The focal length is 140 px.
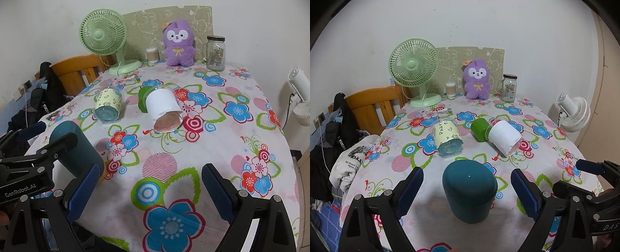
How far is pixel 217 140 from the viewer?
24.2cm

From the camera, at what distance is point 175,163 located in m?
0.22

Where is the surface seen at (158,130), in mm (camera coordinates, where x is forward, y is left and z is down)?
(270, -7, 9)

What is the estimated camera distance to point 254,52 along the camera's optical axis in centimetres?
45.8

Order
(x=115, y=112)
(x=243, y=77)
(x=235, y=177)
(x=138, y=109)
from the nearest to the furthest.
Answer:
(x=235, y=177) → (x=115, y=112) → (x=138, y=109) → (x=243, y=77)

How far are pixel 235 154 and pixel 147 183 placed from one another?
16.3 centimetres

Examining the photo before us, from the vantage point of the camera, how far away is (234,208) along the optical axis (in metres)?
0.06

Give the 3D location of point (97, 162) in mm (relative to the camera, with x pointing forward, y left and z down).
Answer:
(199, 92, 59)

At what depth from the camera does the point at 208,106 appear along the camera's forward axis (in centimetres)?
31.8

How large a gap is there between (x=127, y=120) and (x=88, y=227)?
0.25 metres

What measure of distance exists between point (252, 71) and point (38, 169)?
2.656 feet

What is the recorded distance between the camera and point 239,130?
249mm

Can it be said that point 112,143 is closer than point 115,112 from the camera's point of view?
Yes

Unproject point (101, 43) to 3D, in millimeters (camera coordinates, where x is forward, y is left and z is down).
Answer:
(446, 213, -334)

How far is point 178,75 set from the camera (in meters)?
0.47

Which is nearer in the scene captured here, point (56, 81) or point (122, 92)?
point (122, 92)

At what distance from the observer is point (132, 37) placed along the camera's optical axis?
0.60m

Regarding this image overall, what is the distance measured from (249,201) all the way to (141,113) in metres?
0.30

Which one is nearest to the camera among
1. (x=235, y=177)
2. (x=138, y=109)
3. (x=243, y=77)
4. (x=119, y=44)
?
(x=235, y=177)

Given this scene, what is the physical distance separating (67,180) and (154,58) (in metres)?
0.62

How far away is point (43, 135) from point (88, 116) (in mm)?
182

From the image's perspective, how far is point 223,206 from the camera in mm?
70

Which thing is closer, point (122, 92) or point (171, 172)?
point (171, 172)
